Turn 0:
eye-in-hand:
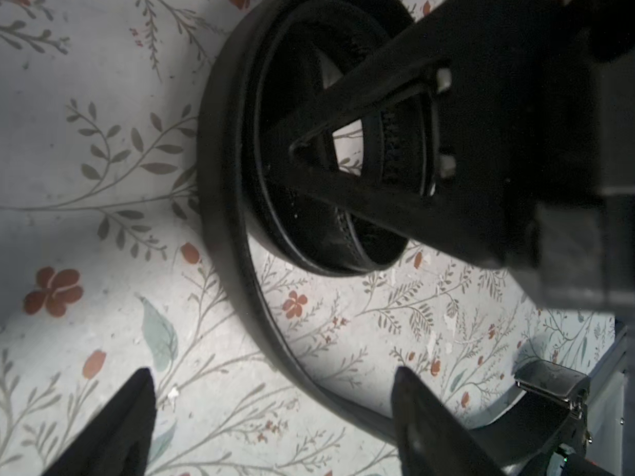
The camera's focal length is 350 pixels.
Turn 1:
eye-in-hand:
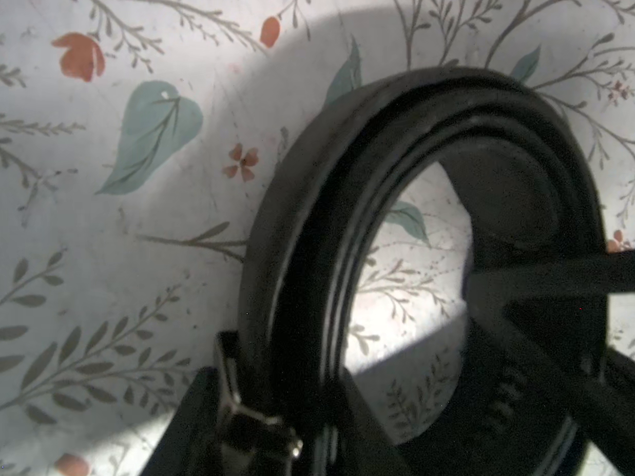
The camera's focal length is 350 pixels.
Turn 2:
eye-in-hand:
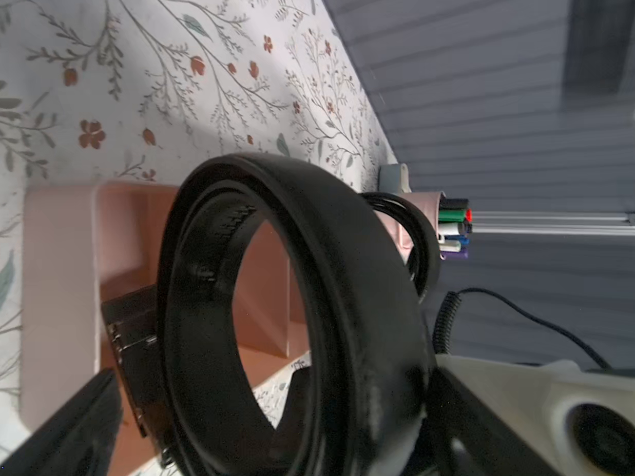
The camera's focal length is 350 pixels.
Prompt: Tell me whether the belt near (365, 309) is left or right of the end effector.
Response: right

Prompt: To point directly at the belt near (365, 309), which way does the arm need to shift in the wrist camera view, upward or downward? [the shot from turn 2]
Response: up

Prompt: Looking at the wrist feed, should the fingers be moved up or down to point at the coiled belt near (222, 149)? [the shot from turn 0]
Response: up

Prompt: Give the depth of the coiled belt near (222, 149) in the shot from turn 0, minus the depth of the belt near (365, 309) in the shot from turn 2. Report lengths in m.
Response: 0.035

